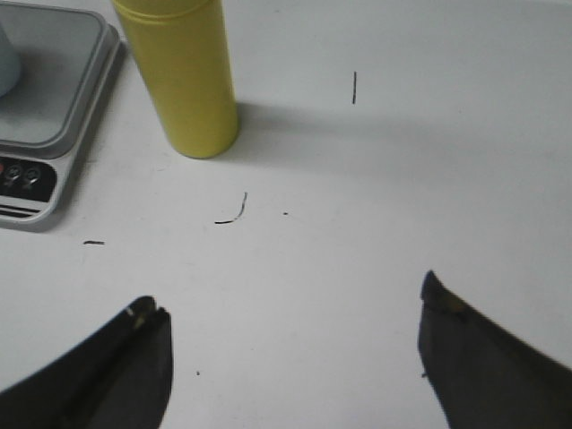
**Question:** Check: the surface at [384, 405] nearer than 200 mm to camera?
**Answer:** no

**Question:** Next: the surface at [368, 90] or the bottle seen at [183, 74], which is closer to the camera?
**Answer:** The bottle seen at [183, 74] is closer.

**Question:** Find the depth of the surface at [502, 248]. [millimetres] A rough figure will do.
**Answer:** Maybe 342 mm.

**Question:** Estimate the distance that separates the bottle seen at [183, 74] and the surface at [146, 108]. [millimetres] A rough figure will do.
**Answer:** That's roughly 125 mm.

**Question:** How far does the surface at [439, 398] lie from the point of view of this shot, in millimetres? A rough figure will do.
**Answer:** Somewhere near 105 mm.

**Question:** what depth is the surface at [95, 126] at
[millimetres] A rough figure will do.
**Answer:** About 379 mm from the camera.

